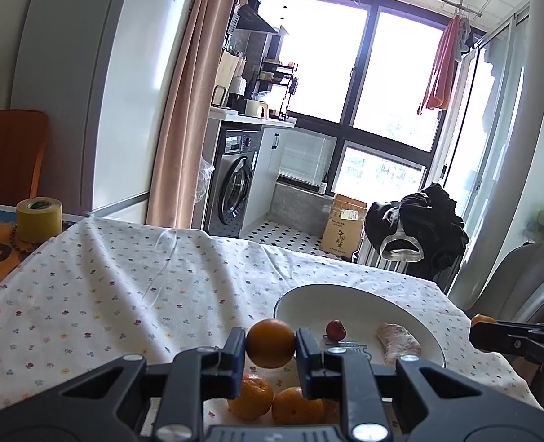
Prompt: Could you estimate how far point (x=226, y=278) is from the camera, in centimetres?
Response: 45.1

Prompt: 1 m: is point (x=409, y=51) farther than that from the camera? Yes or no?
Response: yes

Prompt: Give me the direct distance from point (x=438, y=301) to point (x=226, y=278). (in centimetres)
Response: 39.8

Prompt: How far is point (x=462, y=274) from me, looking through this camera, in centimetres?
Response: 130.0

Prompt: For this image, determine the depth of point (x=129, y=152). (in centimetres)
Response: 106.4

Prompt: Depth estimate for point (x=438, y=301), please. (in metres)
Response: 0.561

